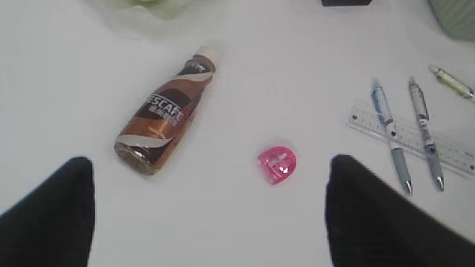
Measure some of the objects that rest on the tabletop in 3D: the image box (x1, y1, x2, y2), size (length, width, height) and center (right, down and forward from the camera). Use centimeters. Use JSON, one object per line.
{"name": "pink round object", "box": [258, 146, 296, 185], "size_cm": [3.9, 3.7, 1.8], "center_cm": [4.6, 3.4, 54.5]}

